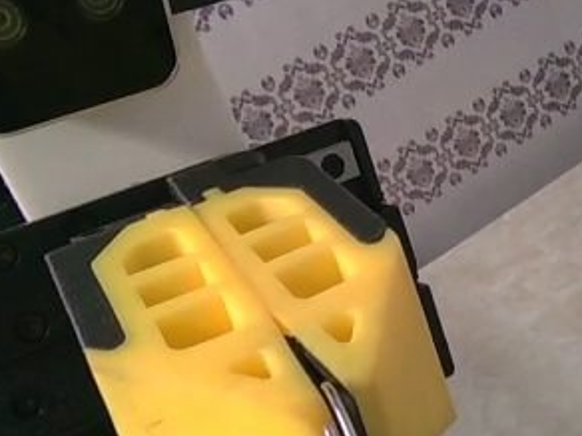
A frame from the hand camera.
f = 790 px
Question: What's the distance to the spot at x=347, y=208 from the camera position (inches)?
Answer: 5.5 inches

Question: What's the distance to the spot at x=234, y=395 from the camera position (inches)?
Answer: 4.0 inches

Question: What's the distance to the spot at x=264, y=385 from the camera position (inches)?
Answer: 4.1 inches

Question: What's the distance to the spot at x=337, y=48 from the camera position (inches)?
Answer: 30.3 inches

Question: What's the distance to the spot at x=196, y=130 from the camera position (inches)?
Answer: 7.3 inches

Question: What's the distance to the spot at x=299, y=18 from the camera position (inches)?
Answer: 29.7 inches

